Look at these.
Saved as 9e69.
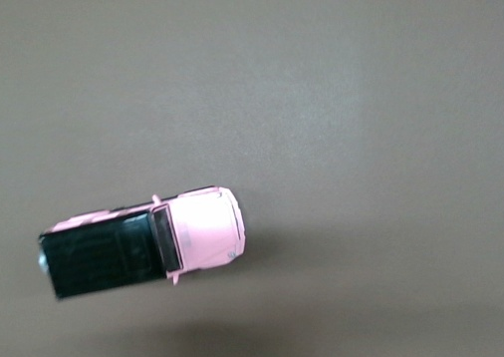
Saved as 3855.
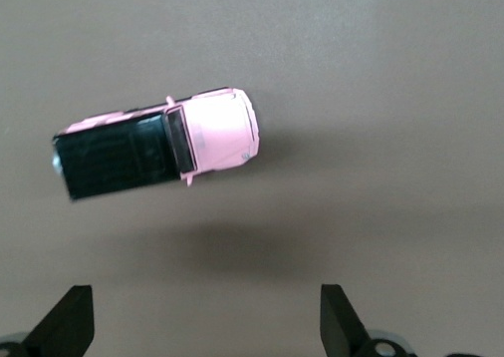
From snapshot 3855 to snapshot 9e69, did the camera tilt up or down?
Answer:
up
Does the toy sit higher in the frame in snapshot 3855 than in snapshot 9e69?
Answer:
yes
